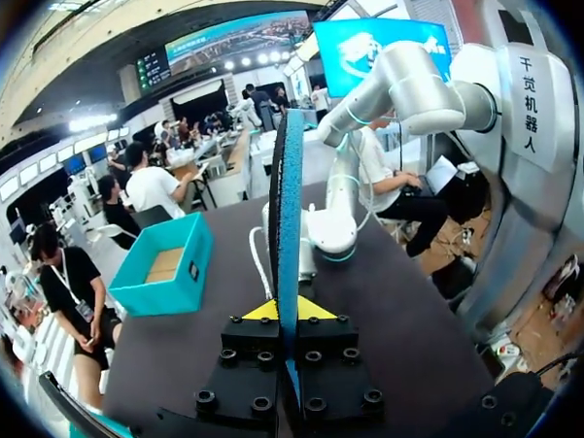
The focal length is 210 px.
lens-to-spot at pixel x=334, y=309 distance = 46 cm
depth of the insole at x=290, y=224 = 8 cm
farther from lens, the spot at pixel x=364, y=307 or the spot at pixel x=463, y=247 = The spot at pixel x=463, y=247
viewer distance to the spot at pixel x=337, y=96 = 132 cm
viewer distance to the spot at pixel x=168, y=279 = 64 cm
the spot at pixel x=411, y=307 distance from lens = 41 cm
